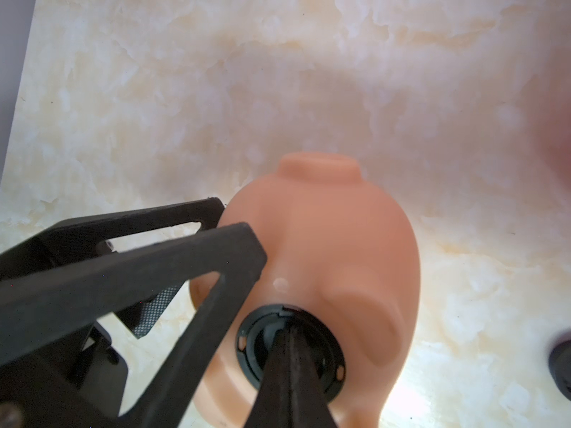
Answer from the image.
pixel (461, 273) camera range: 15.6 cm.
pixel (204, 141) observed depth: 20.8 cm.
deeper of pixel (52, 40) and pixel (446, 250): Pixel (52, 40).
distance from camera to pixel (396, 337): 8.4 cm.
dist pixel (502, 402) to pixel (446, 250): 9.3 cm.
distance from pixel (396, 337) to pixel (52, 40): 40.2 cm.
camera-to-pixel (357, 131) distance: 17.2 cm.
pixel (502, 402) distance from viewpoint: 15.3 cm.
